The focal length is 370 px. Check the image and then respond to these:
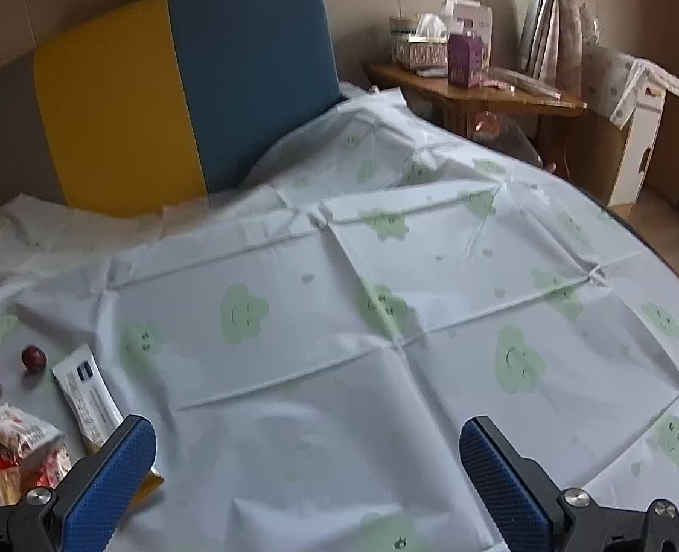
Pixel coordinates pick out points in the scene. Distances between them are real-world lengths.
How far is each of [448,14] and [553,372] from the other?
107.7 cm

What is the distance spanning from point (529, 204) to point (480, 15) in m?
0.877

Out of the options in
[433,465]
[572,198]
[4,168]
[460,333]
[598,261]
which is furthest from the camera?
[4,168]

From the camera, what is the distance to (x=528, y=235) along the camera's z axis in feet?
1.261

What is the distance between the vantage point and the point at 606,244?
0.377 m

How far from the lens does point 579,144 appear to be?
3.665 feet

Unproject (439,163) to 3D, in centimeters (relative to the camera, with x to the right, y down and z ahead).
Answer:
(15.5, -17.2, 53.9)

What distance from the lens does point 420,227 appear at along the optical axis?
398mm

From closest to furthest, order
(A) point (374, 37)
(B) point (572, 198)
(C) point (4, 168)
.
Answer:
(B) point (572, 198), (C) point (4, 168), (A) point (374, 37)

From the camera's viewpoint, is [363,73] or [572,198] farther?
[363,73]

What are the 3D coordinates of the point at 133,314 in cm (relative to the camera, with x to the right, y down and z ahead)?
(-19.8, 3.4, 31.8)

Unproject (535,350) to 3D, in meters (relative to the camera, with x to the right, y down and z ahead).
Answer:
(0.164, 0.058, 0.274)

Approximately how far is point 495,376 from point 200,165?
801mm

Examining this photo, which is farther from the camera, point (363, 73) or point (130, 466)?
point (363, 73)

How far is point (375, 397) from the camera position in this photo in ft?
0.822

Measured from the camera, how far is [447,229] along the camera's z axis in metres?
0.393

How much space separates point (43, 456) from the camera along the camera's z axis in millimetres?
191

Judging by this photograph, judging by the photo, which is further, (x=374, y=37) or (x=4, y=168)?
(x=374, y=37)

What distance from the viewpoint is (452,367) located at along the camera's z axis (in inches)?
10.47

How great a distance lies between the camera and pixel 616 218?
427 mm

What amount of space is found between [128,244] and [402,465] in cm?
71.3

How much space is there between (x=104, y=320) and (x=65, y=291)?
0.099 m

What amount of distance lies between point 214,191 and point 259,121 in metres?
0.204
